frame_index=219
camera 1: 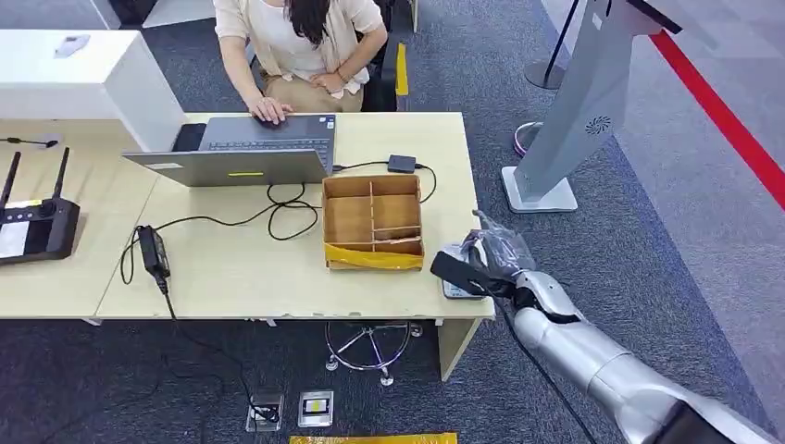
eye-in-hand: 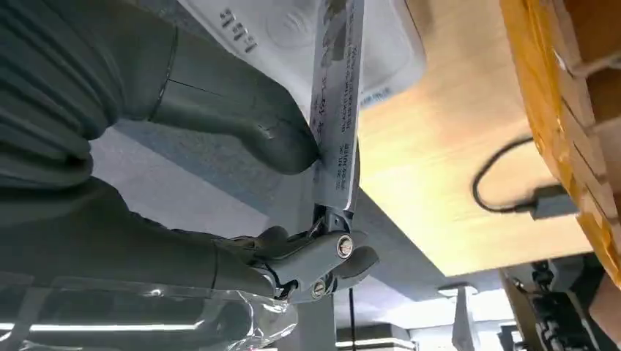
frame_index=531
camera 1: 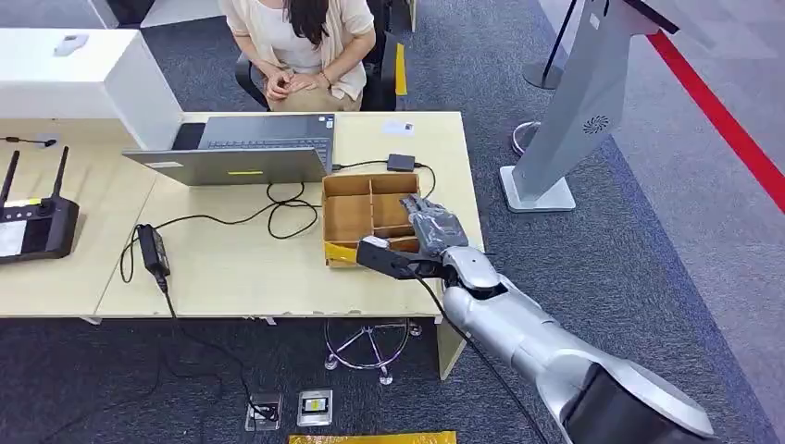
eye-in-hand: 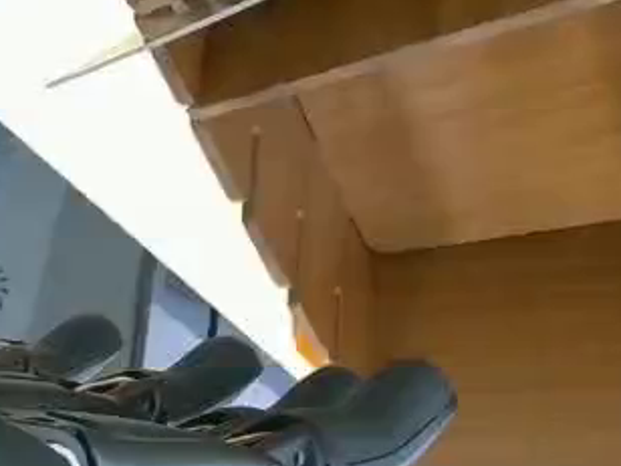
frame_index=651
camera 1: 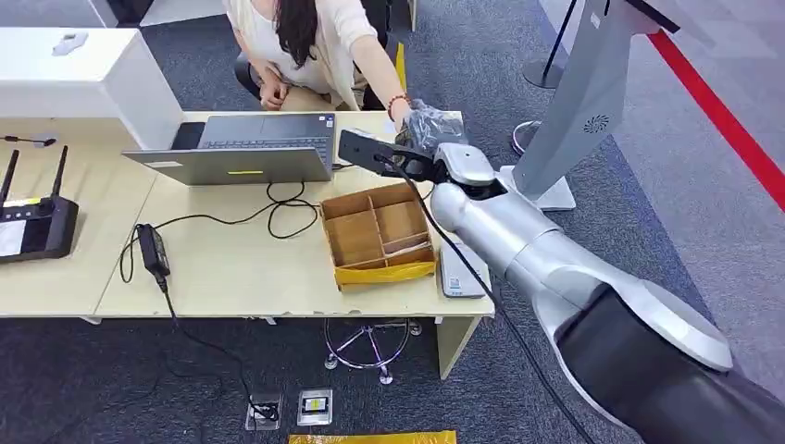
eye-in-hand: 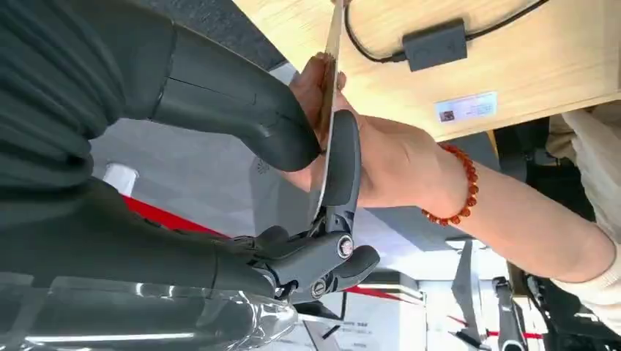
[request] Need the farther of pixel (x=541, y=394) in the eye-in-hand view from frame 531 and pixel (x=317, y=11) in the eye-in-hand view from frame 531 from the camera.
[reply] Pixel (x=541, y=394) in the eye-in-hand view from frame 531.
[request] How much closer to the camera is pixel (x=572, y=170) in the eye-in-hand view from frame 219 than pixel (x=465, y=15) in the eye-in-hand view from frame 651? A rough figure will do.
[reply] 21 centimetres.
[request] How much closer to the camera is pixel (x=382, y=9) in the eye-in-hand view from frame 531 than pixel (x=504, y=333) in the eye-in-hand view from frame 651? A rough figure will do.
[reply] 129 centimetres.
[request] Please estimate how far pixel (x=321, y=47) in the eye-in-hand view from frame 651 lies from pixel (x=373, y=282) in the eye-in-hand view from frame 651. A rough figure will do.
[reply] 542 centimetres.
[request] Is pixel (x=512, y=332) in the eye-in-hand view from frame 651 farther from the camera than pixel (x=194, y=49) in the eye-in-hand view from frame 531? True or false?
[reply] True.
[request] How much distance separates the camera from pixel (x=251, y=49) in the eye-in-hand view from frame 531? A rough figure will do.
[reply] 17 centimetres.
